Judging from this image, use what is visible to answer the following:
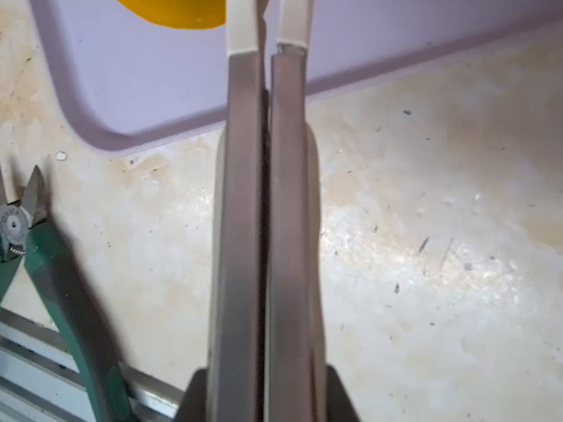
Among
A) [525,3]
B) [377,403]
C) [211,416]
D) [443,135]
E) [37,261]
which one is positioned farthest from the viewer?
[37,261]

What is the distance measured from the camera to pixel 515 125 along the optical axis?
161mm

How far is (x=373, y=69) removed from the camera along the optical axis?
0.171m

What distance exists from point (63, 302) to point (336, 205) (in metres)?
0.159

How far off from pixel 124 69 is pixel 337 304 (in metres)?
0.143

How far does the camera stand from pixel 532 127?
15.9 centimetres

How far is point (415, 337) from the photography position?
198mm

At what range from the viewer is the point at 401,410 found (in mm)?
210

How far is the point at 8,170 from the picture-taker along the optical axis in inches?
10.20

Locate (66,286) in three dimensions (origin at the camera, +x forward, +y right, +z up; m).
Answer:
(0.249, -0.119, -0.038)

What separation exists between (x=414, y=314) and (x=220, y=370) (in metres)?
0.138

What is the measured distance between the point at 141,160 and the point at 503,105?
0.162 metres

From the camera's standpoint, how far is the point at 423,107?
6.67 inches

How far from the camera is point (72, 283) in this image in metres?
0.252

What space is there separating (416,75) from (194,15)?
0.277 feet

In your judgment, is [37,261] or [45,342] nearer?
[37,261]

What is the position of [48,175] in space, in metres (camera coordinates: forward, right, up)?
(0.249, -0.133, 0.020)

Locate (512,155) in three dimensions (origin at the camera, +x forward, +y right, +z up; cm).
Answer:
(16.5, 8.2, 2.0)

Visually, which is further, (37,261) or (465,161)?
(37,261)

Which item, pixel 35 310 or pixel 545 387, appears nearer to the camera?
pixel 545 387

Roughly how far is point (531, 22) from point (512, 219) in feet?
0.215

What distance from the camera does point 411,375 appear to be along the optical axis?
204 mm

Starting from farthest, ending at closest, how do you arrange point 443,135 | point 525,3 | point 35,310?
point 35,310 → point 443,135 → point 525,3
